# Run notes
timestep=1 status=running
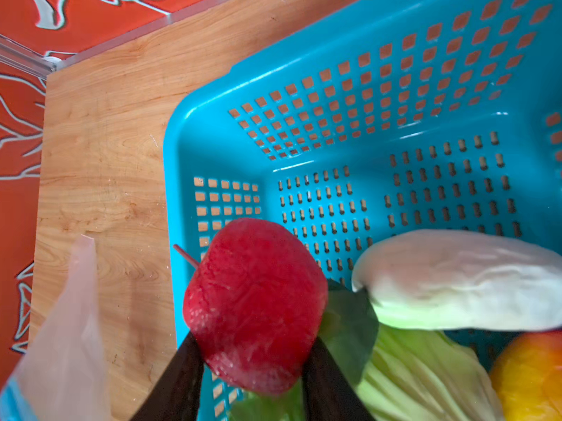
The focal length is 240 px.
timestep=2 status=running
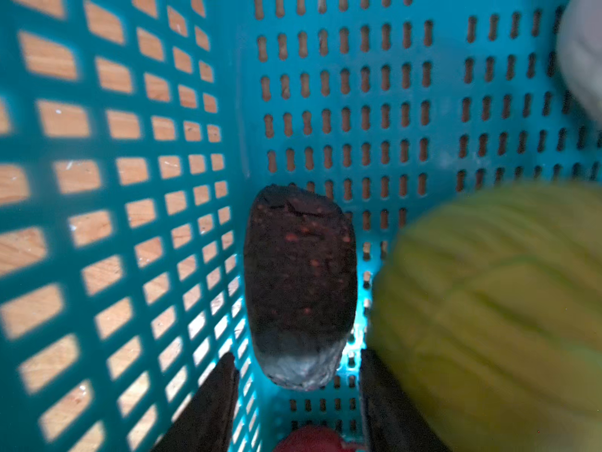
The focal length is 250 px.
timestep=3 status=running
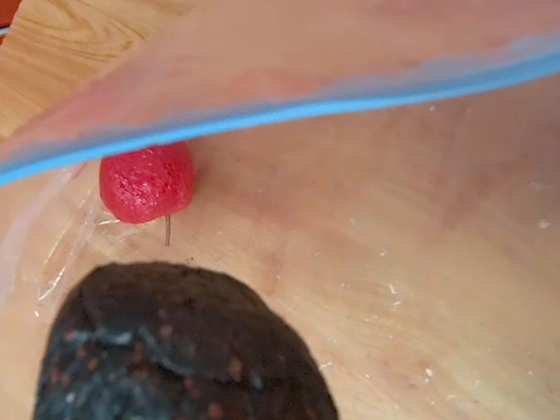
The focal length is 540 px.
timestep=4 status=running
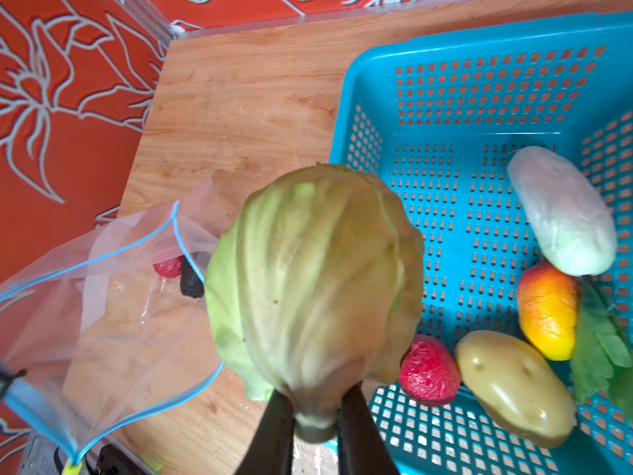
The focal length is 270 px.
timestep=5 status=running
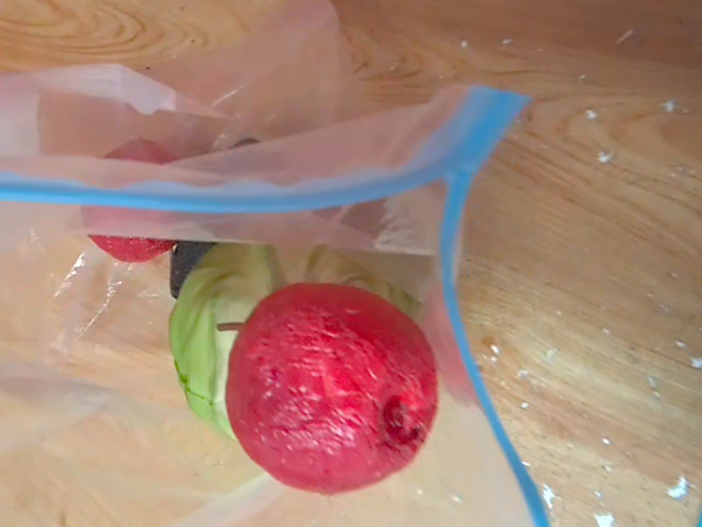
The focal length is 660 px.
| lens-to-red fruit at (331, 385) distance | 189 mm |
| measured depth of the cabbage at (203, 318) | 273 mm |
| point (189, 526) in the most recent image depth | 353 mm |
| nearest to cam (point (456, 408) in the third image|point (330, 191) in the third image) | point (456, 408) in the third image |
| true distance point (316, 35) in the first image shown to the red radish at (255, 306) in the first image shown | 129 mm |
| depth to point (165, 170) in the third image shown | 318 mm |
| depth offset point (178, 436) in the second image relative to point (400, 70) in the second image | -52 mm |
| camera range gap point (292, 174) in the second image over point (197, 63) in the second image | 30 mm |
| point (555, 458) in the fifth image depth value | 289 mm |
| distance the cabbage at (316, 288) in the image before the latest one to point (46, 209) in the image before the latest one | 656 mm |
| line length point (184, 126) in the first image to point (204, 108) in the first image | 20 mm |
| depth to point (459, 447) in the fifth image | 304 mm |
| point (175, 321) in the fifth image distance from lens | 287 mm |
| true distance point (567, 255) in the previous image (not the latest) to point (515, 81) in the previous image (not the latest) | 160 mm |
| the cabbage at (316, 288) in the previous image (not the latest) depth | 77 mm |
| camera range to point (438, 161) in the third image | 308 mm |
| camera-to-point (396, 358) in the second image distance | 77 mm |
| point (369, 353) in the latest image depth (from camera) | 193 mm |
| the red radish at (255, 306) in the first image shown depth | 72 mm |
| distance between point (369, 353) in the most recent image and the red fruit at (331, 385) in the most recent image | 14 mm |
